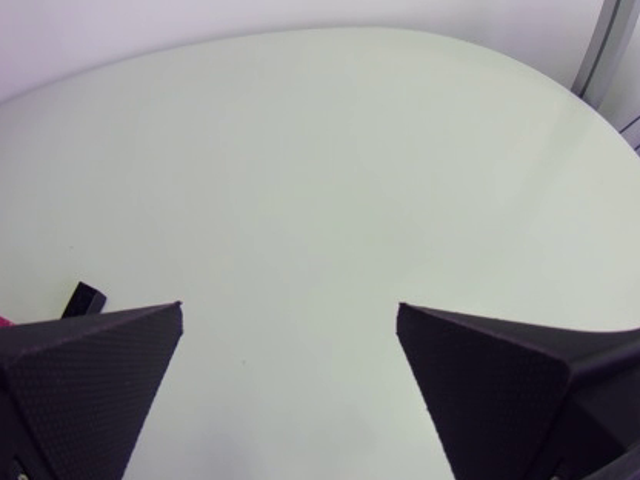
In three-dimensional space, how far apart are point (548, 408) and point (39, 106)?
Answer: About 88.1 cm.
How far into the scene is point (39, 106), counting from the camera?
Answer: Estimated at 54.5 cm.
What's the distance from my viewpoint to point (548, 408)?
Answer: It's 4.8 cm away.
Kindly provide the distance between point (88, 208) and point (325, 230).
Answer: My estimate is 31.0 cm.
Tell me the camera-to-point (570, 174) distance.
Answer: Approximately 39.3 cm.
